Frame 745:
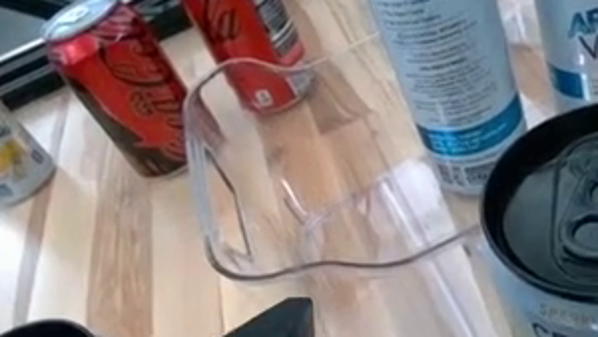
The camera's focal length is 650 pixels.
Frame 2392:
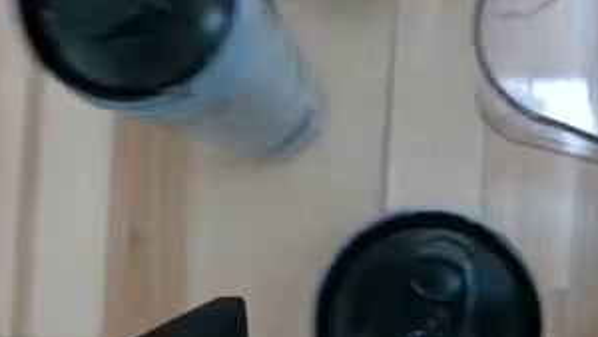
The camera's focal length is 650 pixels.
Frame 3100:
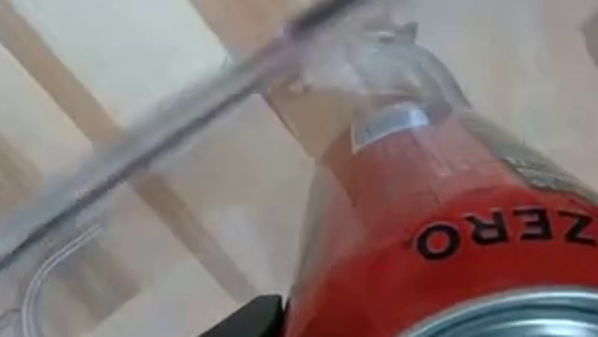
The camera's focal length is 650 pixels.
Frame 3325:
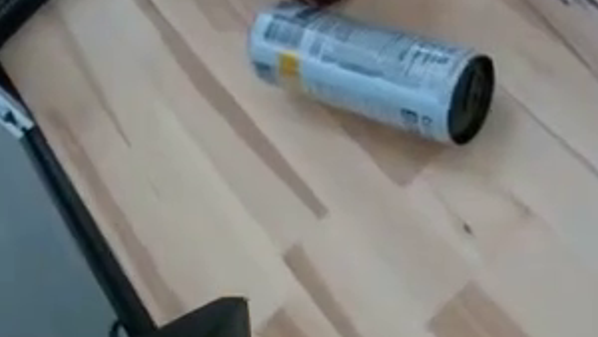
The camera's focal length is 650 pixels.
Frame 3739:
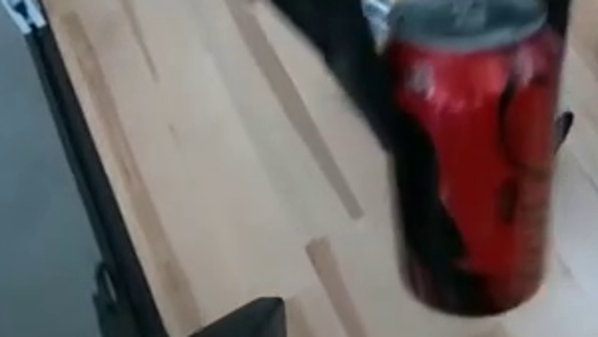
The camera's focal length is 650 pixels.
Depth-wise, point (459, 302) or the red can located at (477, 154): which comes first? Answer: The red can located at (477, 154).
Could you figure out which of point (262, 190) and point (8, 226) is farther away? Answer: Point (8, 226).
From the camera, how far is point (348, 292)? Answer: ~39.3 cm.
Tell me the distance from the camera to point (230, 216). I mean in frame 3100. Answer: ~19.0 cm.
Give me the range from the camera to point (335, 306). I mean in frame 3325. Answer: ~40.0 cm.
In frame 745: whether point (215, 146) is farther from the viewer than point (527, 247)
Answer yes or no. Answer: Yes.
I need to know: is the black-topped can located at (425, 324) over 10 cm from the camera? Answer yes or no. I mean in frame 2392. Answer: Yes.
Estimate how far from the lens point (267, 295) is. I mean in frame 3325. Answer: ~42.7 cm.
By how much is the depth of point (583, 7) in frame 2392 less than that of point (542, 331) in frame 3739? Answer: 5.4 cm.
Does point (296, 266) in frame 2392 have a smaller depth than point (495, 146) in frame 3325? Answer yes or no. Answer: Yes.
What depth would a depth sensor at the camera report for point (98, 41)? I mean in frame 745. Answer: ~44.4 cm.
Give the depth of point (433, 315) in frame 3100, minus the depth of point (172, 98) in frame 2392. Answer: -9.9 cm.
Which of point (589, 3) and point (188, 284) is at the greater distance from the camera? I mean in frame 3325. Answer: Point (188, 284).
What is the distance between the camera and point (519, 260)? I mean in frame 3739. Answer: ~24.5 cm.
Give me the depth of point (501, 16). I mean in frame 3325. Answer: ~41.6 cm.
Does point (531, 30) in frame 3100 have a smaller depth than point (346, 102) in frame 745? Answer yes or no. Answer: Yes.
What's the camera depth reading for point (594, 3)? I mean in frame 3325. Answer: ~38.6 cm.
